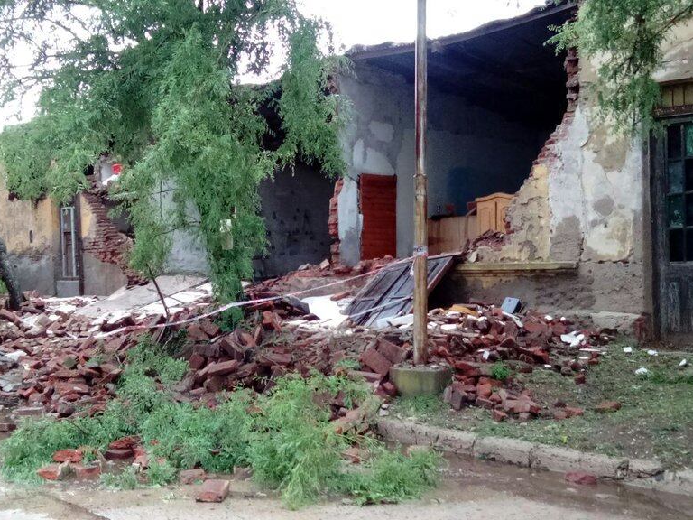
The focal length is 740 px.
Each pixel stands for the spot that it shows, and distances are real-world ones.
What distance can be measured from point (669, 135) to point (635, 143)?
1.50 ft

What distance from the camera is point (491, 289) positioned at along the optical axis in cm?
1077

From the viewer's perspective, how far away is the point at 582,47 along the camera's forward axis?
276 inches

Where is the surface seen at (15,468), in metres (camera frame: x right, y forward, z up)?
(-2.43, 5.37, -1.53)

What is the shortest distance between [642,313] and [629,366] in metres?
1.35

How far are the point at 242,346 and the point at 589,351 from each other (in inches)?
159

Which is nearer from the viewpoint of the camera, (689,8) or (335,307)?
(689,8)

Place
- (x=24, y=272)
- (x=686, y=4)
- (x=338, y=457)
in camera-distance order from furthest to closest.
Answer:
1. (x=24, y=272)
2. (x=686, y=4)
3. (x=338, y=457)

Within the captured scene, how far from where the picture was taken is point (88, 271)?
19.0 meters

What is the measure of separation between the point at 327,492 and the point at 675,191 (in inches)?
263

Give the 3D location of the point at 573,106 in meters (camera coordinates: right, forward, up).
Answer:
(3.06, 10.09, 2.08)

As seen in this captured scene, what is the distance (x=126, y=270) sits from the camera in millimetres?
17248

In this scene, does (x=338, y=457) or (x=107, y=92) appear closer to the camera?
(x=338, y=457)

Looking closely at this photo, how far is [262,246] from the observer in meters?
9.17

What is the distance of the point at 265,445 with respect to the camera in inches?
197

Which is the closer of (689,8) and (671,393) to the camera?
(689,8)

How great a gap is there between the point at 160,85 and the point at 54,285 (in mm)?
13373

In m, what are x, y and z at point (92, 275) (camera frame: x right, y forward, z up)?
(-6.56, 18.96, -0.41)

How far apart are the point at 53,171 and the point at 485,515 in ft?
19.7

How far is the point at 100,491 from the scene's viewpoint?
16.2ft

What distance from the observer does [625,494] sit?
5034 millimetres

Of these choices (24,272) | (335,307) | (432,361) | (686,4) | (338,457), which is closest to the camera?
(338,457)

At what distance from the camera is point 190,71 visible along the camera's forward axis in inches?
305
